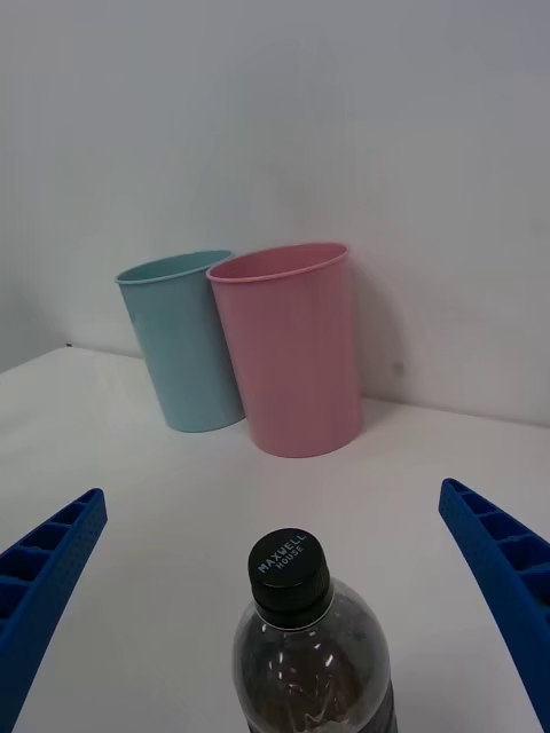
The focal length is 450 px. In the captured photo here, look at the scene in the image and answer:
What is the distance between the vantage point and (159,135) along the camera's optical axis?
65.6 cm

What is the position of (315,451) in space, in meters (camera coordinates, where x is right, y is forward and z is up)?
(0.053, 0.524, -0.095)

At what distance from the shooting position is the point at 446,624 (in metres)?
0.32

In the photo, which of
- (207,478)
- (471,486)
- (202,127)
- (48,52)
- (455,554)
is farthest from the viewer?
(48,52)

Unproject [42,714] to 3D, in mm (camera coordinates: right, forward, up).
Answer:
(-158, 310, -240)

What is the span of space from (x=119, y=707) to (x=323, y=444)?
0.31 metres

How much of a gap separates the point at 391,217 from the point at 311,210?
0.10m

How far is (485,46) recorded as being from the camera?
1.292 ft

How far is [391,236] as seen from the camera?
0.52m

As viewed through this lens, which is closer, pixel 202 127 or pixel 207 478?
pixel 207 478

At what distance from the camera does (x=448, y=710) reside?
0.882 ft

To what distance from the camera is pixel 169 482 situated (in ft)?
1.74

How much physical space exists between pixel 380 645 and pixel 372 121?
1.576 ft

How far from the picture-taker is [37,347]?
1.25 metres

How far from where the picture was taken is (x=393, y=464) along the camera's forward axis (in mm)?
490

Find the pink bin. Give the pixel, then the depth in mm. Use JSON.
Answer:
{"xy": [291, 355], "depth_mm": 477}

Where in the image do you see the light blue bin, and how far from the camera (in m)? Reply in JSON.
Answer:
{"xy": [185, 344], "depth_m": 0.569}

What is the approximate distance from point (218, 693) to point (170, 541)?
16.3cm

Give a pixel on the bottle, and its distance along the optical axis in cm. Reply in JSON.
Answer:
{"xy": [309, 648], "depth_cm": 17.1}

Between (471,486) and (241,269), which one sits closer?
(471,486)
